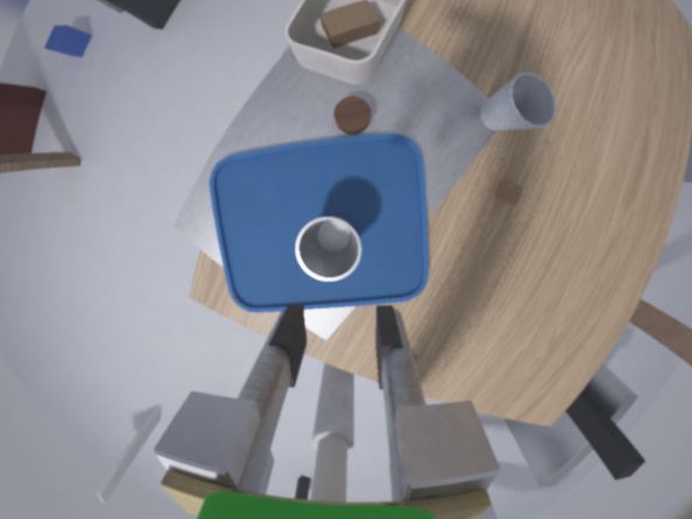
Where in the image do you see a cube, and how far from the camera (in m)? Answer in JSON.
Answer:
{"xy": [508, 191], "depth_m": 0.358}

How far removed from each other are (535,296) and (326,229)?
383 millimetres

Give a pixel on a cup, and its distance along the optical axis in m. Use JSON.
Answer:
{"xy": [328, 248], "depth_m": 0.411}

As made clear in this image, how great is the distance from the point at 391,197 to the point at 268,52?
1.252 m

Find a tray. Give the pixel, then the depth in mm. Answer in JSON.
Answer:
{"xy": [310, 189], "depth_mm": 393}

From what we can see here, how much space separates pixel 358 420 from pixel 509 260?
1665 millimetres

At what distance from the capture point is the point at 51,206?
1345 millimetres

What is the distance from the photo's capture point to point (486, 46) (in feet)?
1.054

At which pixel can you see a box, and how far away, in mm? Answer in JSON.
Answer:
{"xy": [349, 22], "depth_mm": 287}

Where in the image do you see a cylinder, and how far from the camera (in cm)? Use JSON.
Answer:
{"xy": [353, 115], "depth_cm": 33.6}

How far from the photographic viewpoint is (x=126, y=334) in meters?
1.588

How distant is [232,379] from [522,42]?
2012 millimetres

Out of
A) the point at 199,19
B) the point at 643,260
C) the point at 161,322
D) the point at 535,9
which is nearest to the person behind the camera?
the point at 535,9

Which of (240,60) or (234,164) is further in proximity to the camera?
(240,60)

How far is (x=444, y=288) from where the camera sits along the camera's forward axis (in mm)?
432

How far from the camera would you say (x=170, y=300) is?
4.878ft

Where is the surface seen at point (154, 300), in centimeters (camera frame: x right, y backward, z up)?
(-119.2, -149.4, -25.2)

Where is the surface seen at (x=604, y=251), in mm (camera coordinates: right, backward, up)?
(510, -402, 15)

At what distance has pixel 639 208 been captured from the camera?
37.1 cm

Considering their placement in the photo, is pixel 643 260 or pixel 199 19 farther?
pixel 199 19

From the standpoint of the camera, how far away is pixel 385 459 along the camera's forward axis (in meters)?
1.808

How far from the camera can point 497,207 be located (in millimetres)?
393
